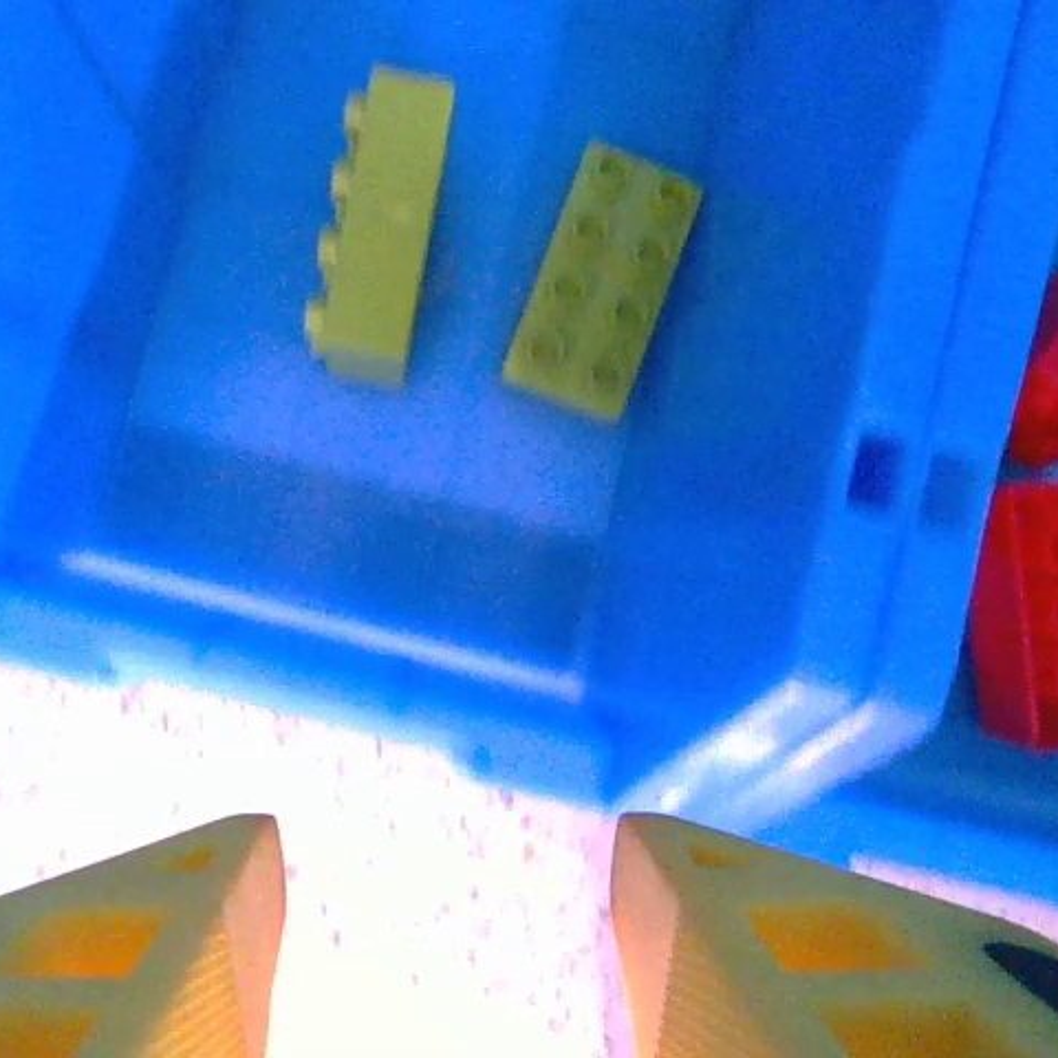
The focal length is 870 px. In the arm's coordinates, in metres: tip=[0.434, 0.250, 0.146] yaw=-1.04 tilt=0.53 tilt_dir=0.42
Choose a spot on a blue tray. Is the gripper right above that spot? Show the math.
Blue tray: pixel (763, 730)
Where the gripper would land: (421, 744)
Offset right in the picture ~ 0.048 m
Offset up in the picture ~ 0.009 m
Picture right, in the arm's axes = (cos(yaw), sin(yaw)) = (cos(-1.04), sin(-1.04)) = (0.506, -0.862)
Picture up, in the arm's axes = (-sin(yaw), cos(yaw)) = (0.862, 0.506)
Move = offset right * picture right + offset up * picture up = 0.048 * (0.506, -0.862) + 0.009 * (0.862, 0.506) = (0.032, -0.037) m
New position = tip + move = (0.434, 0.250) + (0.032, -0.037) = (0.466, 0.213) m
Length of the move = sqrt(0.032**2 + (-0.037)**2) = 0.049 m
Lined up (within 0.02 m)? 0.049 >= 0.02, so no
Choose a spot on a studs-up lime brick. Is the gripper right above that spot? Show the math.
Studs-up lime brick: pixel (607, 278)
Where the gripper would land: (421, 744)
Offset right in the picture ~ 0.048 m
Offset up in the picture ~ 0.107 m
Picture right, in the arm's axes = (cos(yaw), sin(yaw)) = (cos(-1.04), sin(-1.04)) = (0.506, -0.862)
Picture up, in the arm's axes = (-sin(yaw), cos(yaw)) = (0.862, 0.506)
Move = offset right * picture right + offset up * picture up = 0.048 * (0.506, -0.862) + 0.107 * (0.862, 0.506) = (0.117, 0.013) m
New position = tip + move = (0.434, 0.250) + (0.117, 0.013) = (0.551, 0.263) m
Length of the move = sqrt(0.117**2 + 0.013**2) = 0.118 m
Lined up (within 0.02 m)? 0.118 >= 0.02, so no
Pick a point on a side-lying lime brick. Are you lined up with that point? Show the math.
Side-lying lime brick: pixel (382, 221)
Where the gripper would land: (421, 744)
Offset right in the picture ~ -0.008 m
Offset up in the picture ~ 0.113 m
Picture right, in the arm's axes = (cos(yaw), sin(yaw)) = (cos(-1.04), sin(-1.04)) = (0.506, -0.862)
Picture up, in the arm's axes = (-sin(yaw), cos(yaw)) = (0.862, 0.506)
Move = offset right * picture right + offset up * picture up = -0.008 * (0.506, -0.862) + 0.113 * (0.862, 0.506) = (0.093, 0.064) m
New position = tip + move = (0.434, 0.250) + (0.093, 0.064) = (0.527, 0.314) m
Length of the move = sqrt(0.093**2 + 0.064**2) = 0.113 m
Lined up (within 0.02 m)? 0.113 >= 0.02, so no
